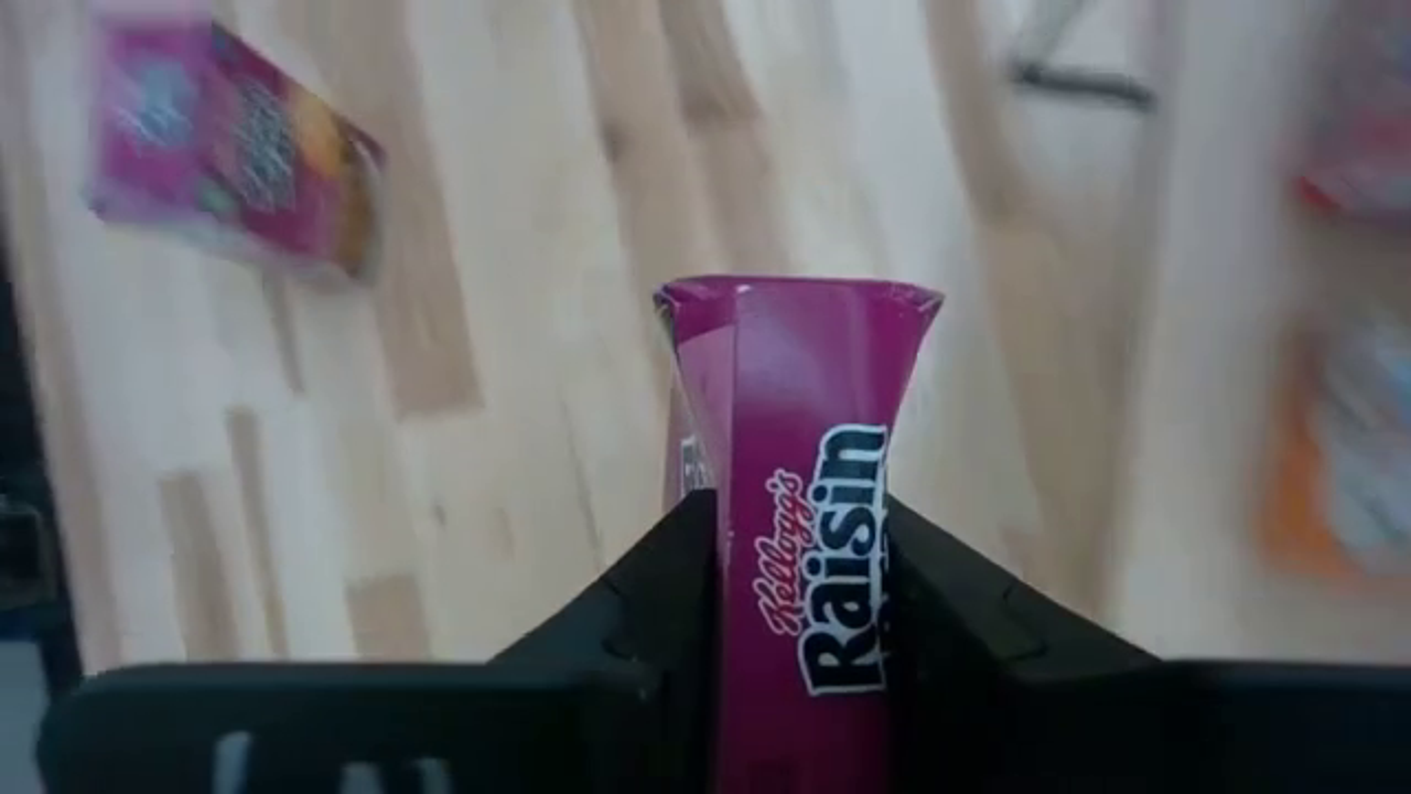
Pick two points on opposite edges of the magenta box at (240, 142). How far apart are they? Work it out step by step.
Actual size ≈ 12.3 cm
Edge pixels: (96, 105), (378, 178)
Apparent size = sqrt((378 - 96)^2 + (178 - 105)^2) = 291 px
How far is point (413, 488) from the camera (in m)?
0.36
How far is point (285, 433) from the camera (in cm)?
36.4
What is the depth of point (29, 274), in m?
0.38
